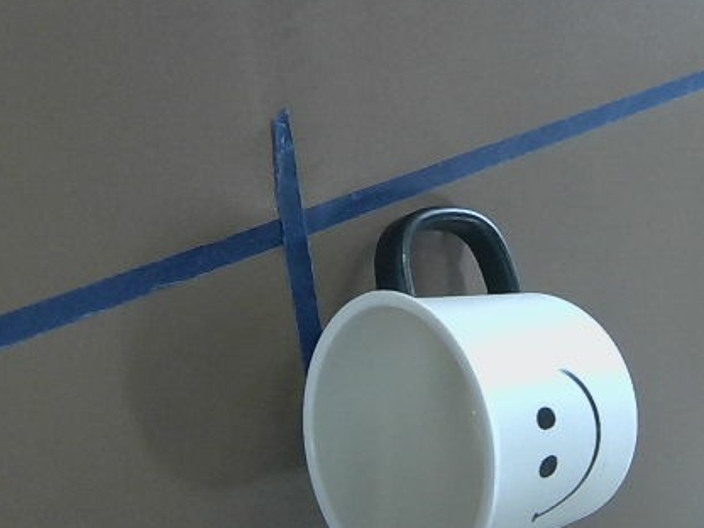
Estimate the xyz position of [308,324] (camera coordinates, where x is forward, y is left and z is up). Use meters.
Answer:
(0.286, 0.015, -0.021)

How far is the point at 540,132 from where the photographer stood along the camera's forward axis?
1.082ft

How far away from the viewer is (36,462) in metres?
0.242

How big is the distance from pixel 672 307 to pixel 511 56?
20.6 centimetres

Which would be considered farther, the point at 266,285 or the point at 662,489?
the point at 662,489

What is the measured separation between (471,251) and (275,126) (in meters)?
0.104

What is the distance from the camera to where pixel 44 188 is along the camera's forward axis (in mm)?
220

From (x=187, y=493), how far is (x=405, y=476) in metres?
0.075

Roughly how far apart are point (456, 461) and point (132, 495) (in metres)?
0.105

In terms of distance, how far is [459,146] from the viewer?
30.4 centimetres

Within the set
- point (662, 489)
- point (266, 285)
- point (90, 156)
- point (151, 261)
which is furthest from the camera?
point (662, 489)

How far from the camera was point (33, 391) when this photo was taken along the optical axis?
0.771 feet

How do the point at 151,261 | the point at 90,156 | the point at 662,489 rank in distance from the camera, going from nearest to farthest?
the point at 90,156 → the point at 151,261 → the point at 662,489

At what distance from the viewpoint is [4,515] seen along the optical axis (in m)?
0.241

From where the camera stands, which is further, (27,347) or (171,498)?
(171,498)

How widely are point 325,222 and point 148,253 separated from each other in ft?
0.209

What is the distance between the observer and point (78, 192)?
22.5cm

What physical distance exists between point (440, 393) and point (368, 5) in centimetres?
13.0

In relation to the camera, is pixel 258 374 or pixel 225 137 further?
pixel 258 374

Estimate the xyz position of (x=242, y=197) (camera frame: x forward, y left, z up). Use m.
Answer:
(0.255, 0.035, 0.022)

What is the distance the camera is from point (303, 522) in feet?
1.022

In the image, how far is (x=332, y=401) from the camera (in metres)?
0.280

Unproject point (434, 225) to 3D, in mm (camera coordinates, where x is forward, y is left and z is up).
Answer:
(295, -31, 14)
